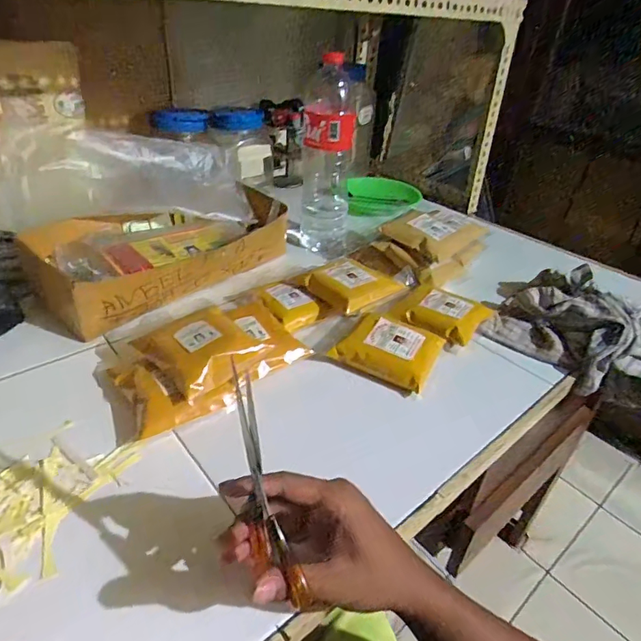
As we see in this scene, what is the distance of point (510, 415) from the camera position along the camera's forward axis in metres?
0.503

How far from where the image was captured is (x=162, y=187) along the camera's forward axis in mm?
735

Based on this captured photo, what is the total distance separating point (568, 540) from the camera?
1176 mm

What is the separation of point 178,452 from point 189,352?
102 mm

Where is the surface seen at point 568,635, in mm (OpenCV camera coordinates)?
(598, 761, 1090)

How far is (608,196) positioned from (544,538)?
0.925 meters

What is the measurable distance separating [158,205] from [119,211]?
0.070m

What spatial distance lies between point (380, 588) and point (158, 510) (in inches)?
8.00

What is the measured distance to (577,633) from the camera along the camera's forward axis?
107.4 centimetres

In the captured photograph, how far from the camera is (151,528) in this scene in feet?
1.250

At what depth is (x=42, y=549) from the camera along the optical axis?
1.186 ft

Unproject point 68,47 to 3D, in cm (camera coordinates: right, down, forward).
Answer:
(-33.6, -36.5, 60.3)

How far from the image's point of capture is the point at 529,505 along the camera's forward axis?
45.26 inches

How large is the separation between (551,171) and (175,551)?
2.784ft

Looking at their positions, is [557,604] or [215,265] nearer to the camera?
[215,265]

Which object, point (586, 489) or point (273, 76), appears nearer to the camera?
point (273, 76)

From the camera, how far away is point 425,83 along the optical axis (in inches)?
42.22

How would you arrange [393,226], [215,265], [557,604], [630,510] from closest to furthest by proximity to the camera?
[215,265]
[393,226]
[557,604]
[630,510]

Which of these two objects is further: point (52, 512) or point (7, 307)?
point (7, 307)

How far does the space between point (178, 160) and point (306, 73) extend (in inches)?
17.12

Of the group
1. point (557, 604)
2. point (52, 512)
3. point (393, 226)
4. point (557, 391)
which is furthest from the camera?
point (557, 604)

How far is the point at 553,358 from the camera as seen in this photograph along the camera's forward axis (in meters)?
0.597

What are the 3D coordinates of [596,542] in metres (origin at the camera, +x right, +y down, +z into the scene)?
(0.717, 0.576, 1.174)
